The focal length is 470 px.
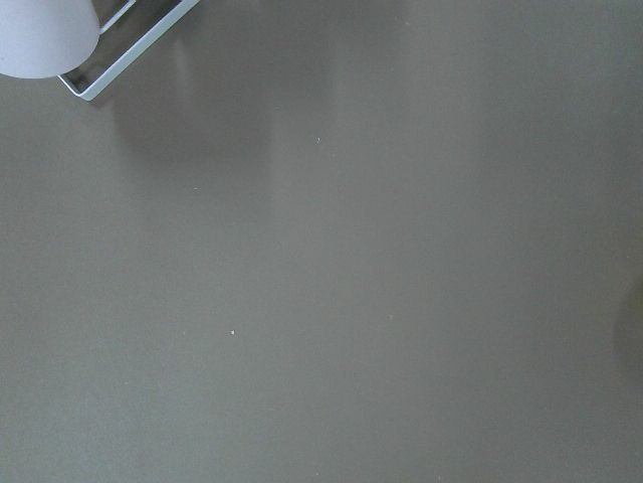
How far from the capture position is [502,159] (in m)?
0.36

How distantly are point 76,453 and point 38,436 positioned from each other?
3.4 cm

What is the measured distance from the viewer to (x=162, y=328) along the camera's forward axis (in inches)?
14.57

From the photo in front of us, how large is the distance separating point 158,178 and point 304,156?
0.378 ft

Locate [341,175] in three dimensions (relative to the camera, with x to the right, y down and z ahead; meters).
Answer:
(0.015, -0.053, 0.363)

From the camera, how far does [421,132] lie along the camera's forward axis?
36.1cm

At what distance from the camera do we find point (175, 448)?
37.6 cm

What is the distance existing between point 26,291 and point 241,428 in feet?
0.66

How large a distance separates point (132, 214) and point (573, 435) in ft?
1.29

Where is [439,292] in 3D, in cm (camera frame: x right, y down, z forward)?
(9.3, 3.8, 36.9)

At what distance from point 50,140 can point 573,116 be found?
0.41m

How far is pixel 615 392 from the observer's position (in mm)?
374

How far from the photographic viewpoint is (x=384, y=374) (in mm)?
373

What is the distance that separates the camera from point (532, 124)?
36.1 centimetres

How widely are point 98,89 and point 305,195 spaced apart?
178 millimetres

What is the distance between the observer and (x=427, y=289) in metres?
0.37

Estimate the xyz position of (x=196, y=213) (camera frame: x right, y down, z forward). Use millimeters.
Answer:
(-98, -24, 365)

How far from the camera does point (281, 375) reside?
372mm
